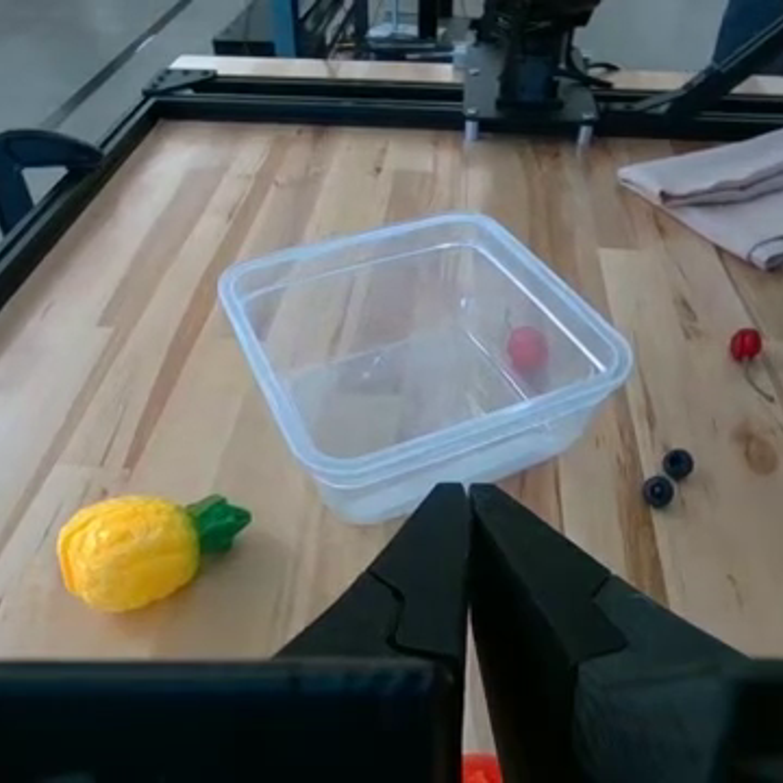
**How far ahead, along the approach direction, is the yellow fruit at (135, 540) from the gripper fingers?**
156 millimetres

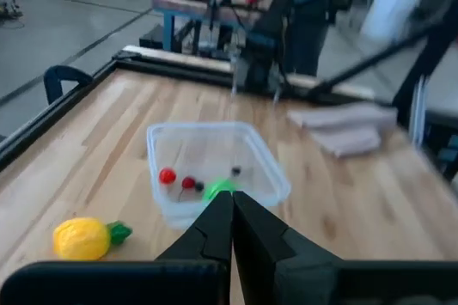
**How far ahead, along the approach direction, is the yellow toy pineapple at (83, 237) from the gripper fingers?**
143 millimetres

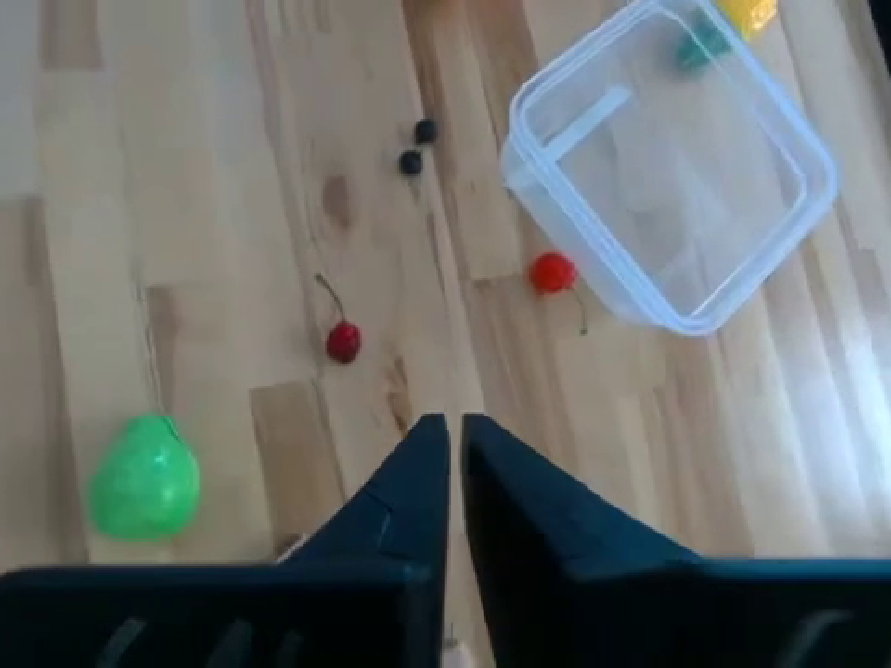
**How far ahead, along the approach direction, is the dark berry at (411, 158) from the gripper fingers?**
287 millimetres

